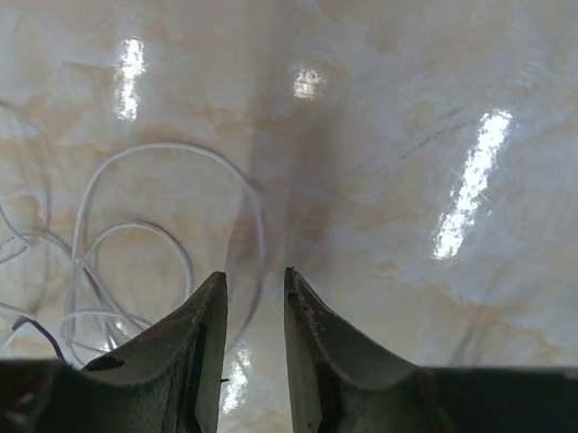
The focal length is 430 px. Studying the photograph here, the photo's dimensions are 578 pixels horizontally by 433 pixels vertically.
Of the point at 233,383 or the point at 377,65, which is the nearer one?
the point at 377,65

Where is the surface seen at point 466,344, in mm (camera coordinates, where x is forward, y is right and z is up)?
(154, 63, -46)

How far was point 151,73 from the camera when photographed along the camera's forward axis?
13.6 centimetres

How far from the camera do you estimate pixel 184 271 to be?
0.160 meters

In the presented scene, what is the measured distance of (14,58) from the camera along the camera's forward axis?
13.9 centimetres

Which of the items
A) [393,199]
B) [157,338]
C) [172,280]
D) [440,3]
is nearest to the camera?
[157,338]

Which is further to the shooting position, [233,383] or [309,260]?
[233,383]

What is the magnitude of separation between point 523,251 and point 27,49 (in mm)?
176

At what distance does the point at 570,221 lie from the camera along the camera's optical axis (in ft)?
0.442

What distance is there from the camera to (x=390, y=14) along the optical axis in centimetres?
12.1

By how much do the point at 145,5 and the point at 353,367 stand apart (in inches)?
4.70

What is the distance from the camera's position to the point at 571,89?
0.122 meters

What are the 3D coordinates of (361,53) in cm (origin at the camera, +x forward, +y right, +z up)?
(12.6, 2.1, 4.7)

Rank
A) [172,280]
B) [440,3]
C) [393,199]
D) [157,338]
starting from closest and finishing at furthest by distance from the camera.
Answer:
[157,338] → [440,3] → [393,199] → [172,280]

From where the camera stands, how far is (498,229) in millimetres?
138

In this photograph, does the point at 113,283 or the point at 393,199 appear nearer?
the point at 393,199

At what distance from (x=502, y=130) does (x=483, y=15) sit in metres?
0.032

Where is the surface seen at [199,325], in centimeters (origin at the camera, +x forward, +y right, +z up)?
(9.3, -2.0, -2.4)

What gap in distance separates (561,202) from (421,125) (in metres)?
0.049

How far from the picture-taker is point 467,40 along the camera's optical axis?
0.397 ft

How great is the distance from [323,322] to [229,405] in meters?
0.105

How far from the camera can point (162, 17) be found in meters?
0.129

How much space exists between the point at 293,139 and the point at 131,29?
61 mm
